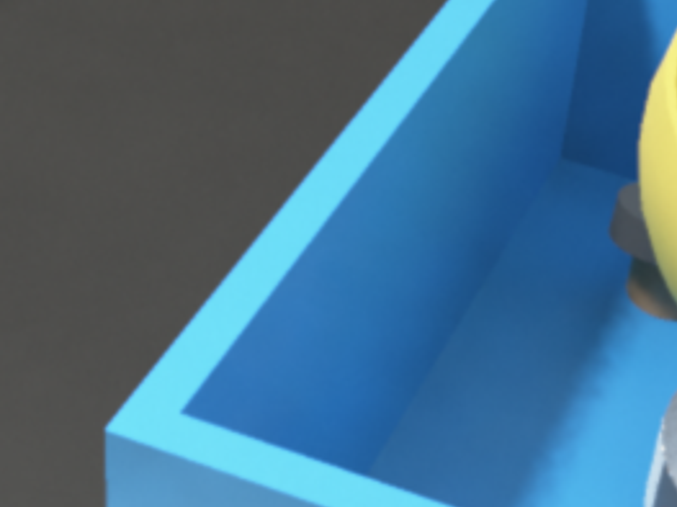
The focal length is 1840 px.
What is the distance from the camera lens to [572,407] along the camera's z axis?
1.720 ft

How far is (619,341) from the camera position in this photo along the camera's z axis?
54.9cm

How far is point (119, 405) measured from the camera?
519mm

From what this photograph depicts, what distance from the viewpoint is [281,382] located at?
1.309ft

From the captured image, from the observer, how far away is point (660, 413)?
0.525 meters

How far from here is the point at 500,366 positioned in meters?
0.536

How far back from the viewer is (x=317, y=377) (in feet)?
1.392

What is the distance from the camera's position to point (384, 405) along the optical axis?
0.494 meters

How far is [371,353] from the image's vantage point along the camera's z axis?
1.522 ft
